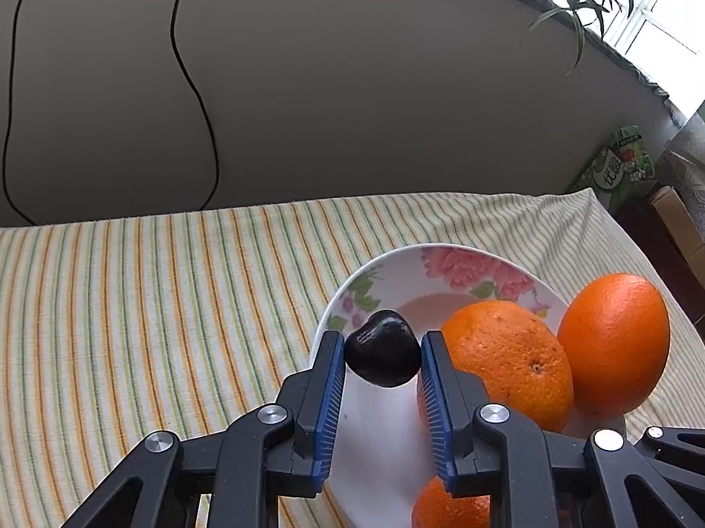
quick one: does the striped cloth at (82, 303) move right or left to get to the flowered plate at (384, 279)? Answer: right
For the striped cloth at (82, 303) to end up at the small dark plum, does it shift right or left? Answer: right
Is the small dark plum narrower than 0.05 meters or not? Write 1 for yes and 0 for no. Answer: 1
